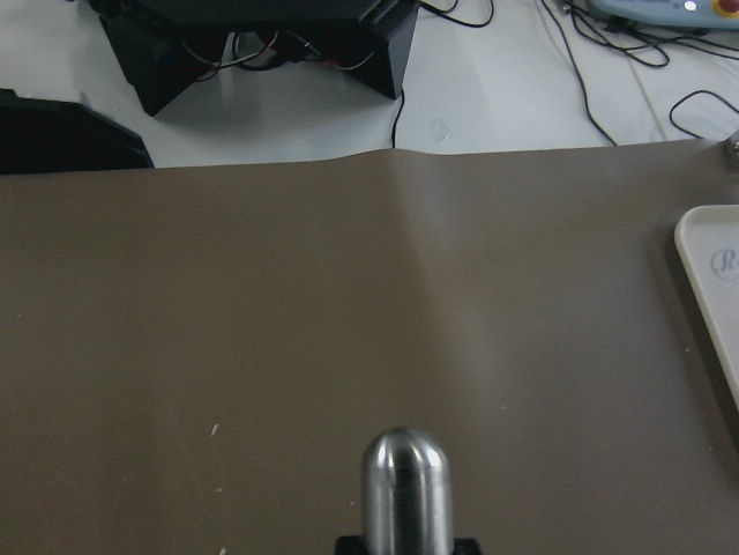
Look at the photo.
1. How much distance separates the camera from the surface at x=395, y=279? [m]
About 0.364 meters
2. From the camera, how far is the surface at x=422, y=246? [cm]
About 37.4 centimeters
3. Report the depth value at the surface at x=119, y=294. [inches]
About 13.4 inches
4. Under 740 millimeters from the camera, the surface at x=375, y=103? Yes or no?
Yes
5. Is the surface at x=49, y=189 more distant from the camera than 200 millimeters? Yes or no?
Yes
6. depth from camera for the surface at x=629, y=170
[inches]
About 16.4 inches
